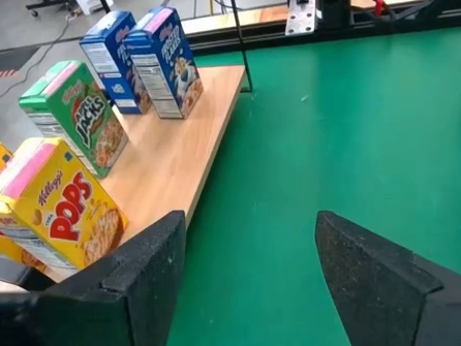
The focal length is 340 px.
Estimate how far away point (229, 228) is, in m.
0.374
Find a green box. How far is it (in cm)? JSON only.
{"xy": [65, 95], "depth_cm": 35.1}
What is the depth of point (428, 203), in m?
0.338
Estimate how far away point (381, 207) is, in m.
0.348
